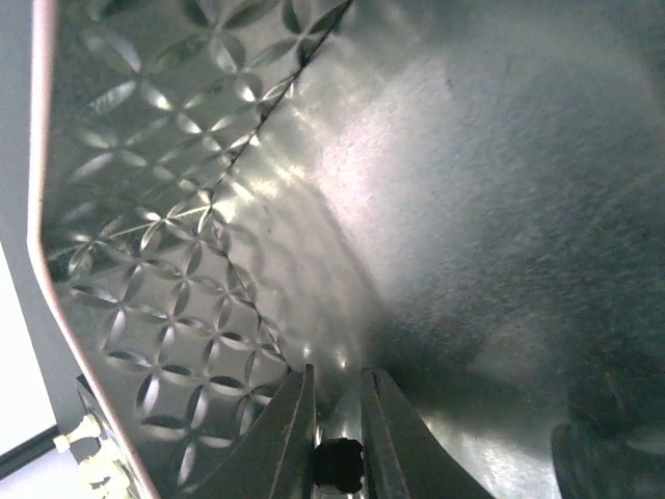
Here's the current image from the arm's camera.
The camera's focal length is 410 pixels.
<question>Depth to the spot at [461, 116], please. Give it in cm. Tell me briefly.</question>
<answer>6.3 cm, roughly.</answer>
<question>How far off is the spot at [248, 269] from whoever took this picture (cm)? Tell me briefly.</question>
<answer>Roughly 11.5 cm from the viewpoint.</answer>
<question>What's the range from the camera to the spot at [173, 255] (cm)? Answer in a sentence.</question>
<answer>The depth is 10.4 cm.</answer>
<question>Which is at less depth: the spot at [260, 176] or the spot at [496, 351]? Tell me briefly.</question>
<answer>the spot at [496, 351]</answer>
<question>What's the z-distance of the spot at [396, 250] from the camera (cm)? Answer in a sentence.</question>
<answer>It's about 8.0 cm away.</answer>
